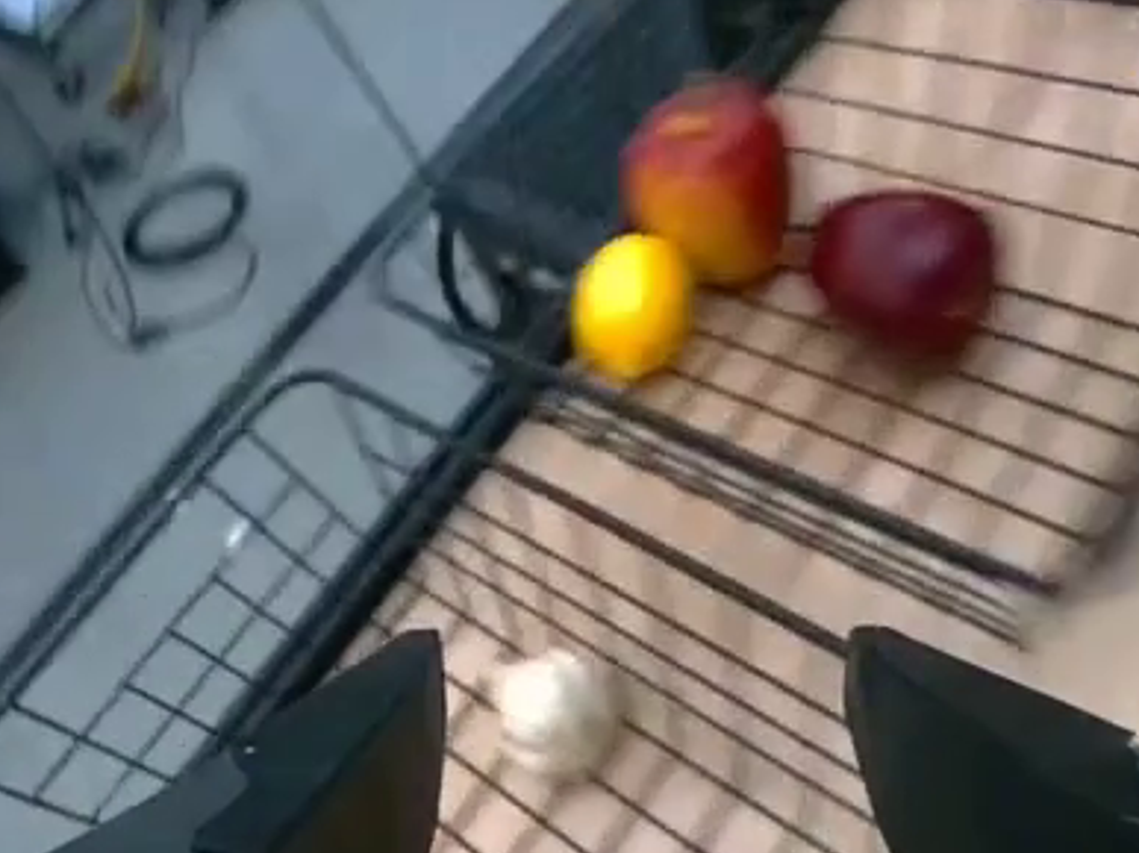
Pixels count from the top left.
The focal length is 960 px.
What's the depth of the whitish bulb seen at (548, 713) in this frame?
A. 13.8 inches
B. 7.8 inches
A.
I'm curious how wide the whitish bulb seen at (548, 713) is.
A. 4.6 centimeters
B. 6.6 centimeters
A.
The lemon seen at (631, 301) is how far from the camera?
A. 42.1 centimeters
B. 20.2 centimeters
A.
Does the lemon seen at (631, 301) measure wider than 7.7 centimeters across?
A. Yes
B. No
B.
